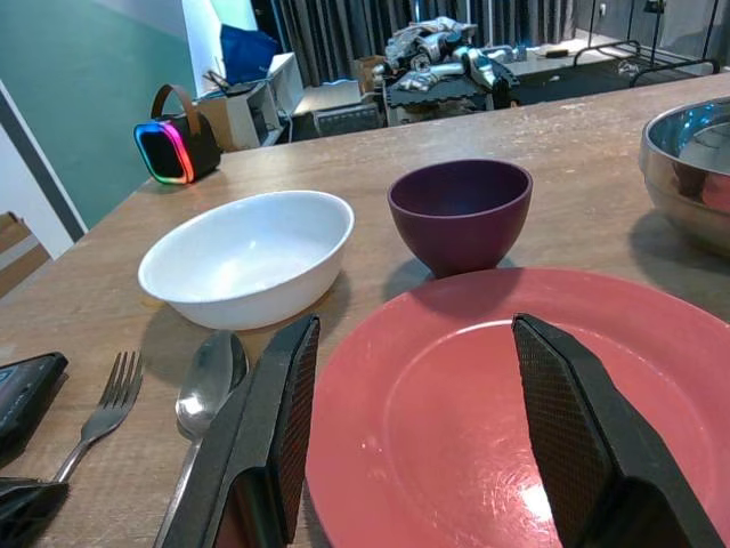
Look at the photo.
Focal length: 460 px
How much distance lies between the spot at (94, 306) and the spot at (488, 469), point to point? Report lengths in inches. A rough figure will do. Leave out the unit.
14
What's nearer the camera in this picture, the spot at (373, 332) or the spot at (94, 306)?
spot at (373, 332)
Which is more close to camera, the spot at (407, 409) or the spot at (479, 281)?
spot at (407, 409)
